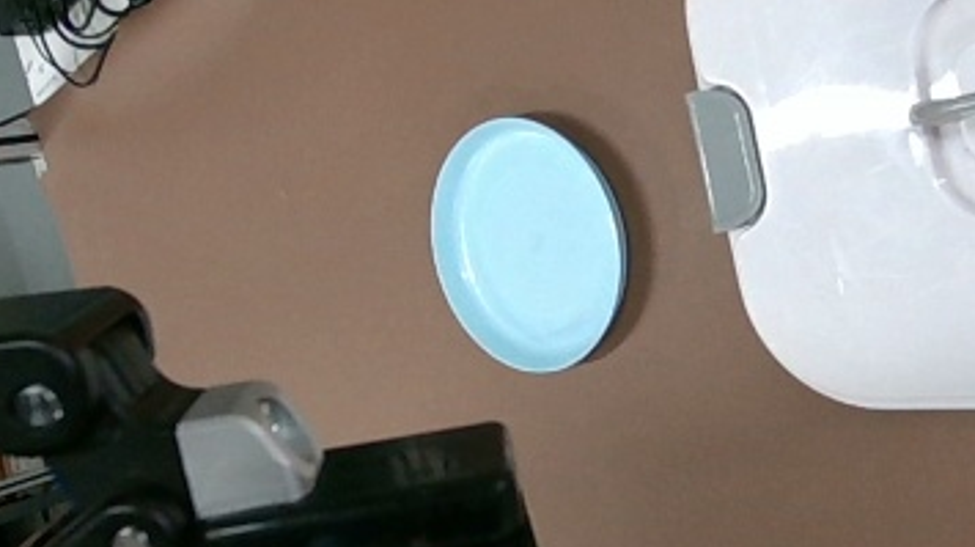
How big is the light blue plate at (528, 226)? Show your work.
Real size ≈ 17.8 cm
Opposite edges: (528, 122), (528, 369)
Apparent size = 369 - 122 = 247 px
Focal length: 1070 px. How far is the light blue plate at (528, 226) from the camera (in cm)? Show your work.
Distance = focal length * real size / apparent size = 1070 * 17.8 / 247 = 77.1 cm
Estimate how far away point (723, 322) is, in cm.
67.1
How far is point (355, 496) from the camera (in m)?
0.15
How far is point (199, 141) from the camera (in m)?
1.04
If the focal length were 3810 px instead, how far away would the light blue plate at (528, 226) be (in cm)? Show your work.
Distance = focal length * real size / apparent size = 3810 * 17.8 / 247 = 274.6 cm
